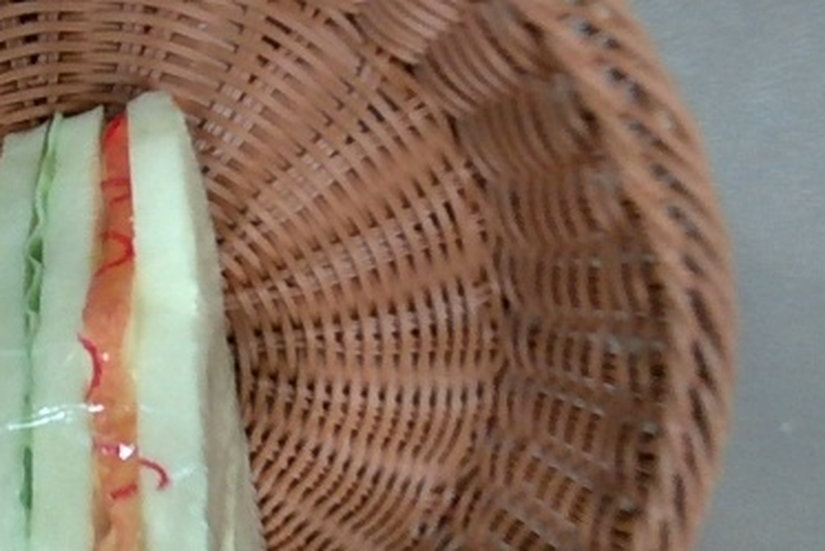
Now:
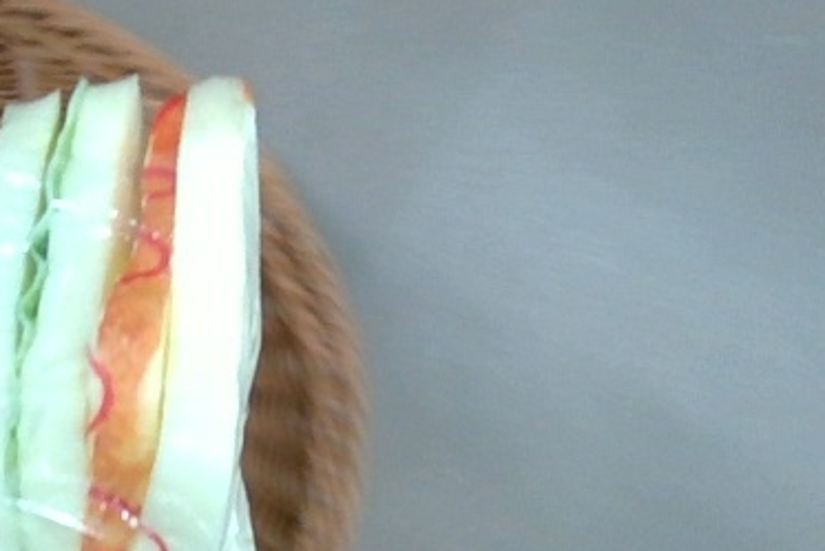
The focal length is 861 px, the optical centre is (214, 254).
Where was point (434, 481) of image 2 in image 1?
[755, 434]
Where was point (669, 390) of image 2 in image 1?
out of view
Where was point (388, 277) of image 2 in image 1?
[714, 168]
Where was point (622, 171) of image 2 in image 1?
out of view
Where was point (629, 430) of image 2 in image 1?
out of view
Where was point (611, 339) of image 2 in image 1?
out of view
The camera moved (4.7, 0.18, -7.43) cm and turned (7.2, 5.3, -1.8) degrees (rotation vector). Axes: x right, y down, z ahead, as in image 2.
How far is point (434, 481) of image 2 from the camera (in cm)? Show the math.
Match in image 1: (755, 434)
Lens distortion: small
Without the rotation = (755, 434) rotated by (-7.2, -5.3, 1.8) degrees = (659, 554)
Shift in x = 659 - 434 = 225 px
Pixels from centre = 659 - 214 = 445 px
Depth = (focal length * move right - pixels from centre * move ahead) / shift = (861 * 4.7 - 445 * (-7.43)) / 225 = (4046.7 - (-3306.35)) / 225 = 7353.05 / 225 = 32.7 cm
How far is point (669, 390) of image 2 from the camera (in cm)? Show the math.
Match in image 1: out of view, so can't triangulate
Estimated depth: about 32.0 cm
